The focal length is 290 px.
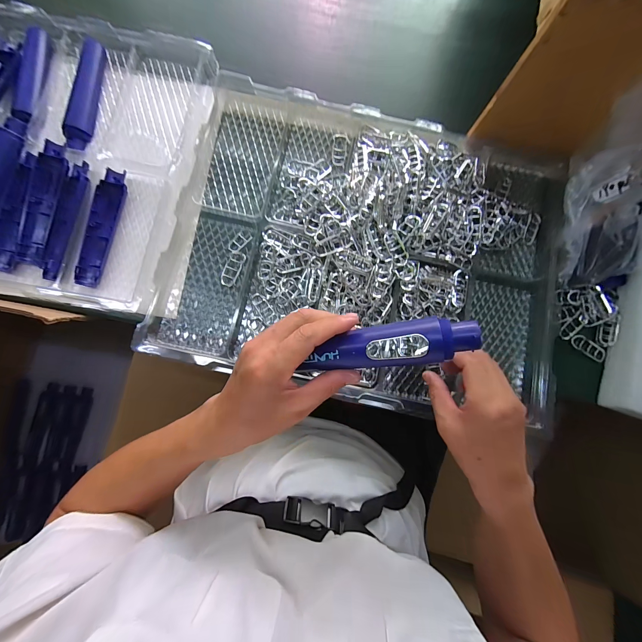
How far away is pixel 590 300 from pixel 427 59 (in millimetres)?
520

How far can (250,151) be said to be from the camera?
17.54 inches

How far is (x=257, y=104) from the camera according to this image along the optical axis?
0.456m

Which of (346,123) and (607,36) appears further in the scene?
(346,123)

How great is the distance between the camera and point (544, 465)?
3.201ft

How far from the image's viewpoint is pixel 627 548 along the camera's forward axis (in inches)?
31.22

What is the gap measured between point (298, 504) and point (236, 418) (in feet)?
0.560

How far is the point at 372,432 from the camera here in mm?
610

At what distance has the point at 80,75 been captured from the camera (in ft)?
1.433

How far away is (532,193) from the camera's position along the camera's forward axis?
463mm

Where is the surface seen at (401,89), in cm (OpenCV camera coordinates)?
(16.1, -46.3, 57.0)

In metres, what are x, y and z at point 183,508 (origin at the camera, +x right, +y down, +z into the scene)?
(-0.194, 0.264, 0.403)

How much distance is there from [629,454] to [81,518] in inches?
46.76

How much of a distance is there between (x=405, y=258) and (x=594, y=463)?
975mm

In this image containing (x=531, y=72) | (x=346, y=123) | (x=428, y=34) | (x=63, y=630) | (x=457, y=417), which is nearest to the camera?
(x=63, y=630)

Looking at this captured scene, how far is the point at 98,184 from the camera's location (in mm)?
404

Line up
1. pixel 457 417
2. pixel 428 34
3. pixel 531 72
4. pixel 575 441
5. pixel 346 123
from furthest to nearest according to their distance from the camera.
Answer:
pixel 575 441
pixel 428 34
pixel 346 123
pixel 531 72
pixel 457 417

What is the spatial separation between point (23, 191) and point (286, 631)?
0.595 meters

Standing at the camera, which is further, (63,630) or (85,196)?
(85,196)

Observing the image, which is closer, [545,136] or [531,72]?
[531,72]

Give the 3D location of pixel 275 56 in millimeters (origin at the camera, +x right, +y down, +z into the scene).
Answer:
(-88, -512, 552)

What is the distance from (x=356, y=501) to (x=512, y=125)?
568 millimetres

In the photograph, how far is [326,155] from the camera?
452 millimetres
